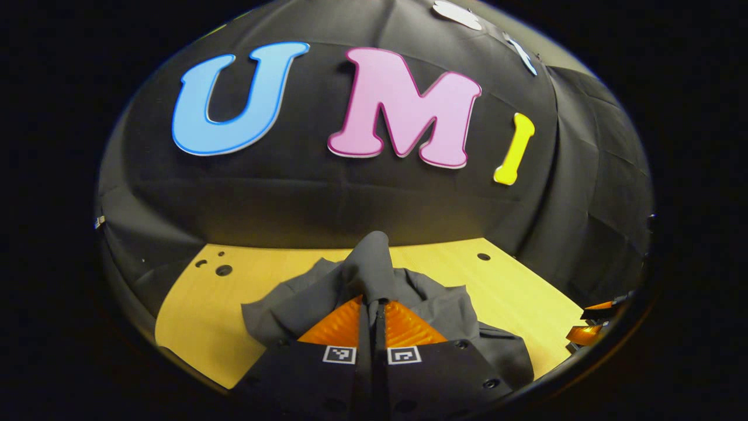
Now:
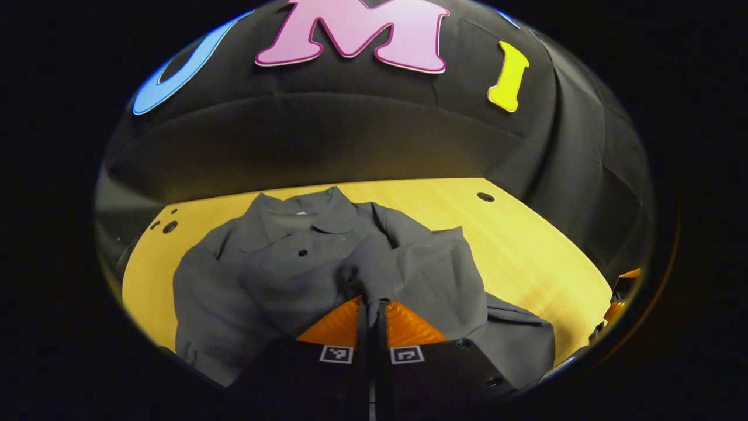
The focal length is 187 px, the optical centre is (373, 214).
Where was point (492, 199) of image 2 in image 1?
[489, 258]
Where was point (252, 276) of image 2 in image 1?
hidden
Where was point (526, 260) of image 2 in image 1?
[509, 302]
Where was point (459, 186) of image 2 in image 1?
[463, 248]
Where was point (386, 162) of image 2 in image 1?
[412, 234]
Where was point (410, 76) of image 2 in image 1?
[440, 171]
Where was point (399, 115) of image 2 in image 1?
[427, 201]
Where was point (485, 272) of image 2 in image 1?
[478, 310]
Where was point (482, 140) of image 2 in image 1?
[485, 211]
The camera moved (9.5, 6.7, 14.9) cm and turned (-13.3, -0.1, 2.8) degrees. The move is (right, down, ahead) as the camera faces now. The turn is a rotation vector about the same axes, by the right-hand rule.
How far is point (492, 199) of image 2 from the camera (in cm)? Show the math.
In image 1: (489, 258)
Lens distortion: too large to triangulate
Depth: about 44.3 cm
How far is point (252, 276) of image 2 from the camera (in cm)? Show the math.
In image 1: hidden, so can't triangulate
Depth: about 19.2 cm
